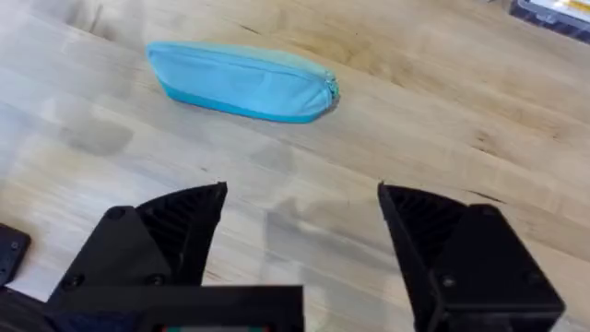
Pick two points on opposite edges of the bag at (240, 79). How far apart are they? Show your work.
True span: about 9.0 cm
Edge pixels: (235, 113), (246, 47)
Span in the image = sqrt((246 - 235)^2 + (113 - 47)^2) = 67 px
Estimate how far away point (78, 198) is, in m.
0.462
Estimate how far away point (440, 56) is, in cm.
48.6
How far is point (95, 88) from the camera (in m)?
0.479
